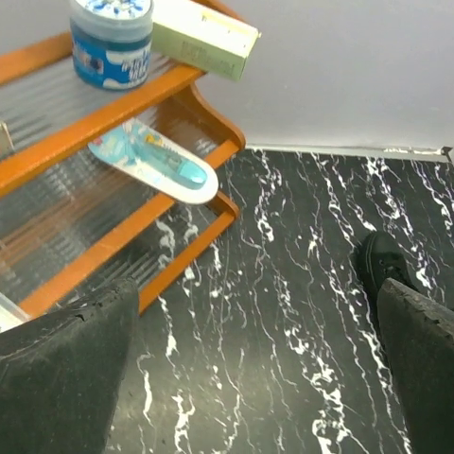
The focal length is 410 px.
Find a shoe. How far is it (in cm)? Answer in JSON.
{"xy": [380, 265], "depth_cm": 69.5}
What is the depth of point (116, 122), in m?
0.343
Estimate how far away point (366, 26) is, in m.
0.645
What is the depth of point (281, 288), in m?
0.654
